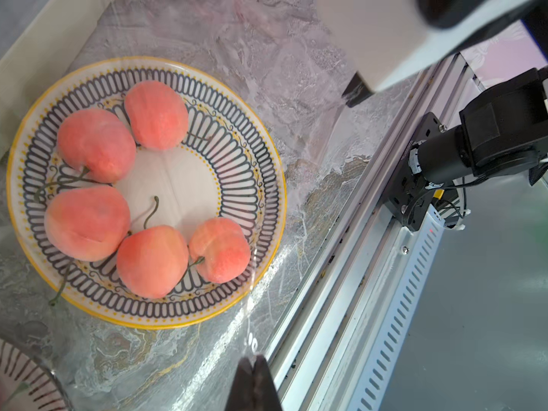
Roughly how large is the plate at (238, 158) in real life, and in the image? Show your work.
True span ≈ 20.8 cm
Edges: (107, 320), (186, 66)
Apparent span = √((186 − 107)² + (320 − 66)²) = 266 px
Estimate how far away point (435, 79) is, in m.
0.465
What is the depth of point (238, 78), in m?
0.292
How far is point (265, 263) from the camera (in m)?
0.228
